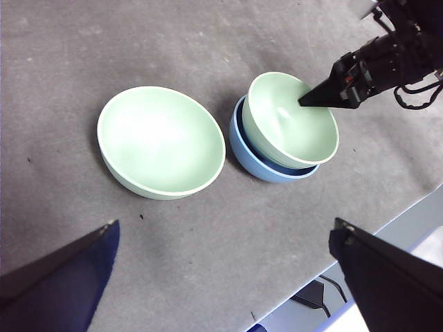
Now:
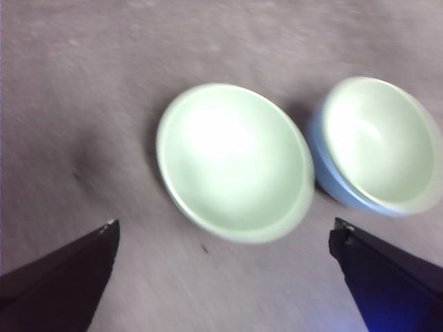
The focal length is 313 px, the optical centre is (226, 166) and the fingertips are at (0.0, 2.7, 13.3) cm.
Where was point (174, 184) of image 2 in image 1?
[115, 162]
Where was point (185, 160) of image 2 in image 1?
[123, 145]
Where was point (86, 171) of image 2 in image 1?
[38, 157]
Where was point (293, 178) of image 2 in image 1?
[215, 156]
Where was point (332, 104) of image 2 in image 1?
[250, 96]
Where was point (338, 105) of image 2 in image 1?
[255, 97]
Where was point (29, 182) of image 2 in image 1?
out of view
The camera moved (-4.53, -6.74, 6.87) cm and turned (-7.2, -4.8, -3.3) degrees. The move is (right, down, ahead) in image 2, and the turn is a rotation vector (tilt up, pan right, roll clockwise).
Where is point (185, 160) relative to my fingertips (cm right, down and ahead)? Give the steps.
Match in image 1: (123, 145)
Lens distortion: small
Without the rotation = (123, 145) rotated by (7.2, 4.8, 3.3) degrees = (152, 101)
Parallax in y = 101 − 160 = -59 px
Pixels from centre = 101 − 166 = -65 px
Depth = (focal length × move down − pixels from centre × move ahead) / parallax = (313 × (-6.74) − (-65) × 6.87) / (-59) = (-2109.62 − (-446.55)) / (-59) = -1663.07 / (-59) = 28.2 cm
Right of the camera = (x − centre x) × depth / focal length = (185 − 226) × 28.2 / 313 = -3.7 cm
Down from the camera = (y − centre y) × depth / focal length = (160 − 166) × 28.2 / 313 = -0.5 cm
From the fingertips = (right, down, depth) − fingertips = (-3.7, -0.5, 28.2) − (0.0, 2.7, 13.3) = (-3.7, -3.2, 14.9) cm
Would the fingertips close on that exact spot? no
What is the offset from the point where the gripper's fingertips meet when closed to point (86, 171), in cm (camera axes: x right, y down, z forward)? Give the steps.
Match in image 1: (38, 157)
Lens distortion: small
Without the rotation = (38, 157) rotated by (7.2, 4.8, 3.3) degrees = (72, 109)
Parallax in y = 109 − 171 = -62 px
Pixels from centre = 109 − 166 = -57 px
Depth = (focal length × move down − pixels from centre × move ahead) / parallax = (313 × (-6.74) − (-57) × 6.87) / (-62) = (-2109.62 − (-391.59)) / (-62) = -1718.03 / (-62) = 27.7 cm
Right of the camera = (x − centre x) × depth / focal length = (86 − 226) × 27.7 / 313 = -12.4 cm
Down from the camera = (y − centre y) × depth / focal length = (171 − 166) × 27.7 / 313 = 0.4 cm
From the fingertips = (right, down, depth) − fingertips = (-12.4, 0.4, 27.7) − (0.0, 2.7, 13.3) = (-12.4, -2.3, 14.4) cm
Would the fingertips close on that exact spot? no
